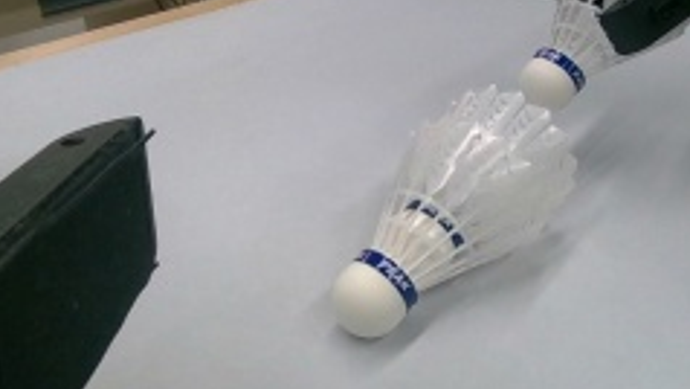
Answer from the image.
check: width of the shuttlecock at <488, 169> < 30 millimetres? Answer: No.
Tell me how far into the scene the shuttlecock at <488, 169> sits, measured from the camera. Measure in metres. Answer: About 0.240 metres.
